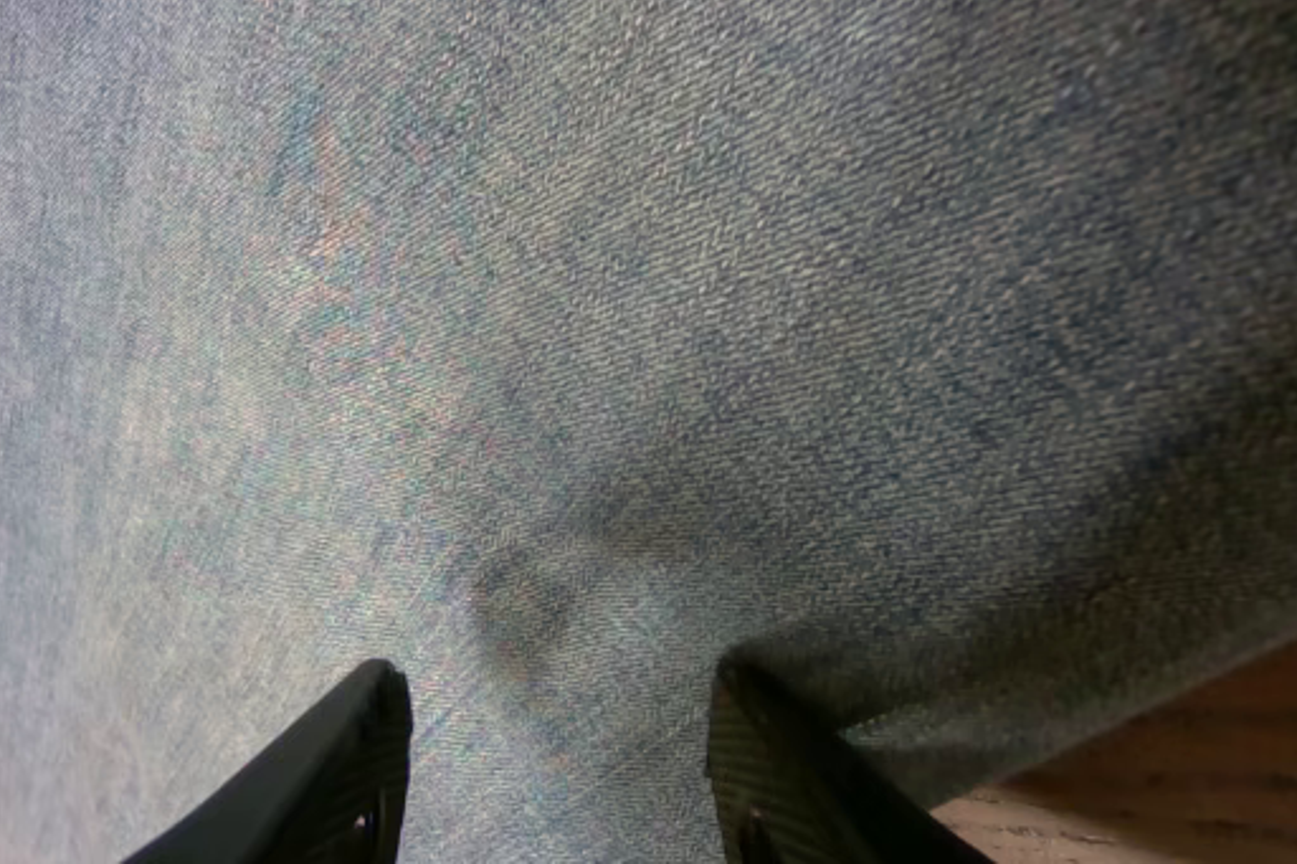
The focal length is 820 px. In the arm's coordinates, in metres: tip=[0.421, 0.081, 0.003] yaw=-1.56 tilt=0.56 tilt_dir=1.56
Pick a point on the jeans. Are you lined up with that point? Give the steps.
Jeans: pixel (644, 285)
Going straight down, the gripper lands at: (613, 641)
Gap right in the picture ≈ 0.003 m
Gap up in the picture ≈ 0.047 m
Picture right, in the arm's axes = (cos(yaw), sin(yaw)) = (cos(-1.56), sin(-1.56)) = (0.011, -1.000)
Picture up, in the arm's axes = (-sin(yaw), cos(yaw)) = (1.000, 0.011)
Move = gap right × picture right + gap up × picture up = 0.003 × (0.011, -1.000) + 0.047 × (1.000, 0.011) = (0.047, -0.002) m
New position = tip + move = (0.421, 0.081) + (0.047, -0.002) = (0.468, 0.079) m
Length of the move = √(0.047² + (-0.002)²) = 0.047 m
Lined up (within 0.02 m)? 0.047 ≥ 0.02, so no
